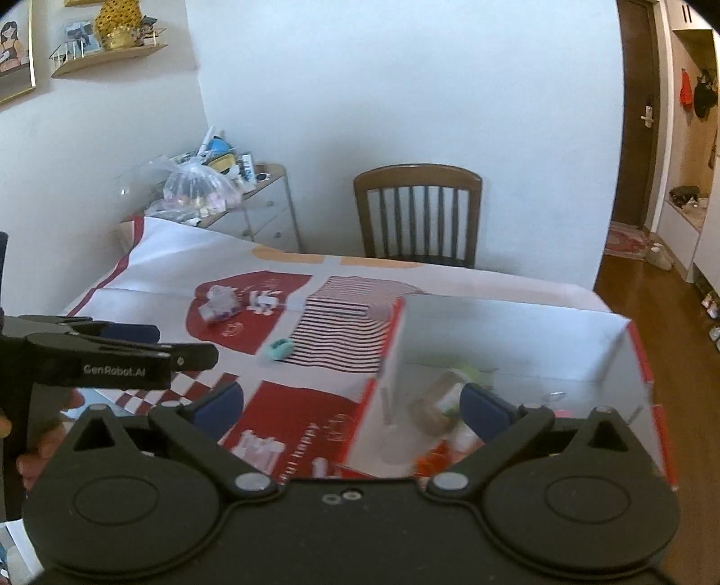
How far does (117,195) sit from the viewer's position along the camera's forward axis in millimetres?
859

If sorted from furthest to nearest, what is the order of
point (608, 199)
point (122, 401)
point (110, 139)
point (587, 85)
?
point (608, 199)
point (110, 139)
point (587, 85)
point (122, 401)

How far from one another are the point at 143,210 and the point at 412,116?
919 mm

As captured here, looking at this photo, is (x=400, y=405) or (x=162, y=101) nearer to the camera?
(x=400, y=405)

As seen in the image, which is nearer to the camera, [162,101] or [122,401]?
[122,401]

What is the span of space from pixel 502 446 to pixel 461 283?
50.1 centimetres

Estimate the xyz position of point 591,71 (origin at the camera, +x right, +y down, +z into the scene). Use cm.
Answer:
(75.0, -74.5, 65.1)

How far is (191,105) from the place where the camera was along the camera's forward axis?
1.073m

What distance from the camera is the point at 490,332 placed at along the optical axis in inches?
13.91

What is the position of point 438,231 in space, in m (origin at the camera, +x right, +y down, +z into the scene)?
(0.315, -0.281, 1.192)

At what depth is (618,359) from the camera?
29.1 centimetres

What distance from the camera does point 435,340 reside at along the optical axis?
383 mm

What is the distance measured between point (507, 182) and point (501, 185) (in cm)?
2.6

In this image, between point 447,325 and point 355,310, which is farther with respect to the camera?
point 355,310

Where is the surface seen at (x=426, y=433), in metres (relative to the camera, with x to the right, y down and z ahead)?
(0.077, 0.134, 0.332)

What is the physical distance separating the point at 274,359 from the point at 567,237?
1.127 m

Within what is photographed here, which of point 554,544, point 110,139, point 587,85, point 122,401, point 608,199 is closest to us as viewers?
point 554,544

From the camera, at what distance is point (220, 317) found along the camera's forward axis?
53.0 centimetres

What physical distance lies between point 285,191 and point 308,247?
277 millimetres

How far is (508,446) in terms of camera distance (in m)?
0.066

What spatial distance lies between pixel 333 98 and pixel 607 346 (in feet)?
3.657

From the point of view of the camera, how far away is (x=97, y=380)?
12.9 cm

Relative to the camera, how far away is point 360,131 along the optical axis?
1.066 m
